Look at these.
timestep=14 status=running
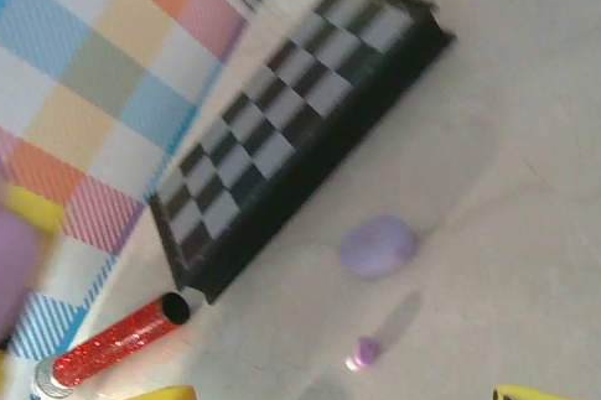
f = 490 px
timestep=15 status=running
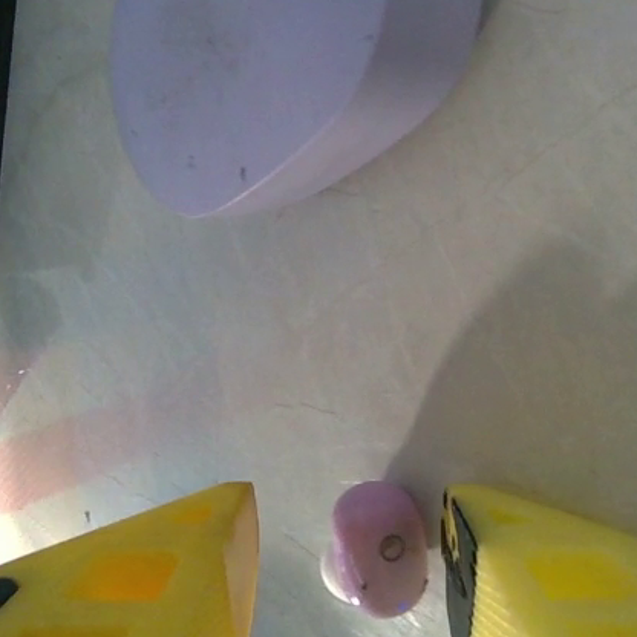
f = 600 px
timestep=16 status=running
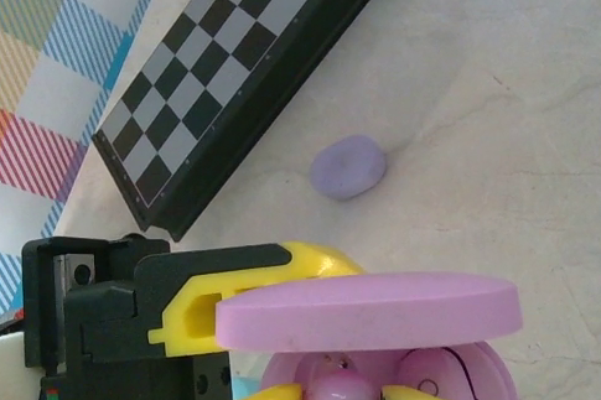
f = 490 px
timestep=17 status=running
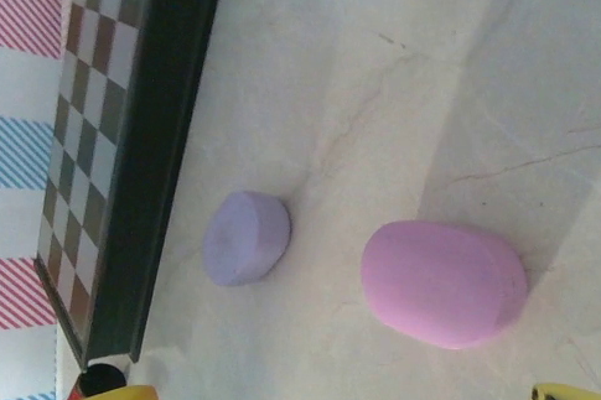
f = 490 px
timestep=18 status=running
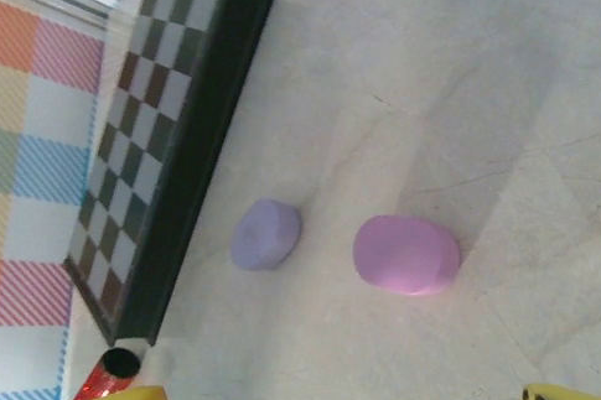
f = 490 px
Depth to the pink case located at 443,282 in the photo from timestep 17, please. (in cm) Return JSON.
{"answer_cm": 16.1}
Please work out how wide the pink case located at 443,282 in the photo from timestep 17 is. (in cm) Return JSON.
{"answer_cm": 4.1}
